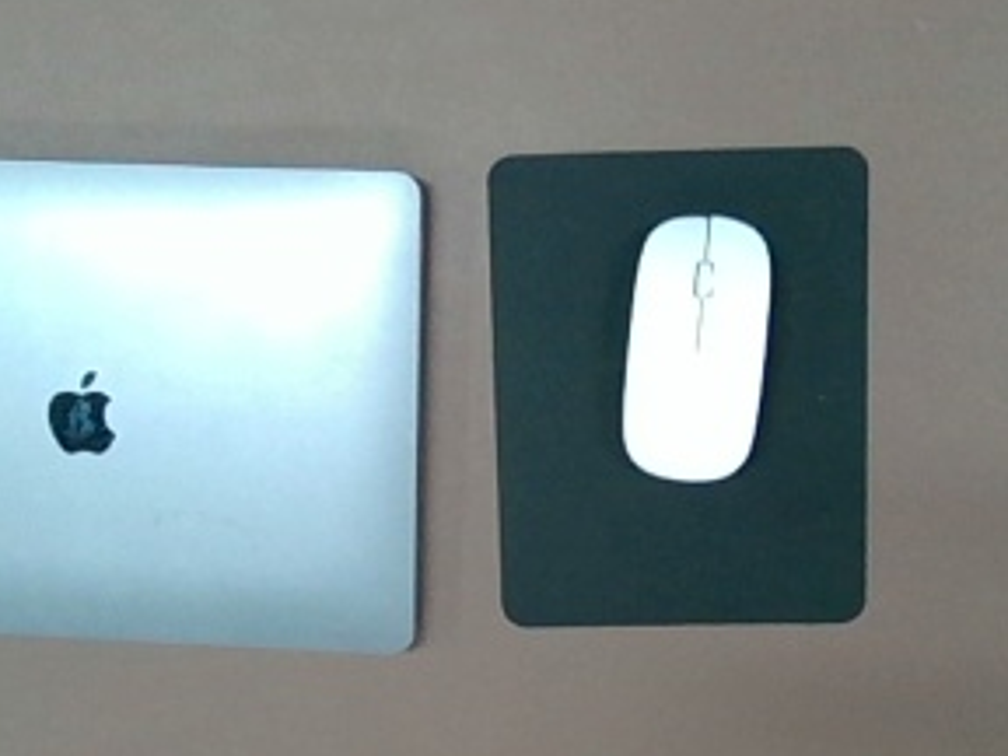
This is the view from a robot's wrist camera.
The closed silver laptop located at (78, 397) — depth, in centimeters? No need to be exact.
60 cm

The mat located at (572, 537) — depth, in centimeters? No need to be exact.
61 cm

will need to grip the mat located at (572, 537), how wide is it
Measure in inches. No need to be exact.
6 in

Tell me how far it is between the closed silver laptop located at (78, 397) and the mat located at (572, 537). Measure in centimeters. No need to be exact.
23 cm

